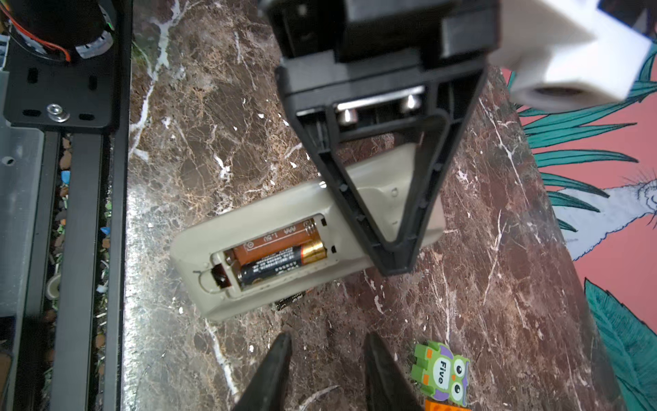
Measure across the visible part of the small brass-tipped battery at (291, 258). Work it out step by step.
Actual size: about 4.5 cm
Edges: (237, 277), (324, 247)
Size in the image = sqrt((324 - 237)^2 + (277 - 247)^2) = 92 px
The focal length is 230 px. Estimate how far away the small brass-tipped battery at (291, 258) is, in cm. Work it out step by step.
Depth = focal length * actual size / size in the image = 230 * 4.5 / 92 = 11.2 cm
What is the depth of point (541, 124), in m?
0.52
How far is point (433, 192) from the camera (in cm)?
9.1
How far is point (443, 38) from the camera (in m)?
0.06
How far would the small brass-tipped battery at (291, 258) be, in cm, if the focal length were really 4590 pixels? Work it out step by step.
Depth = focal length * actual size / size in the image = 4590 * 4.5 / 92 = 224.5 cm
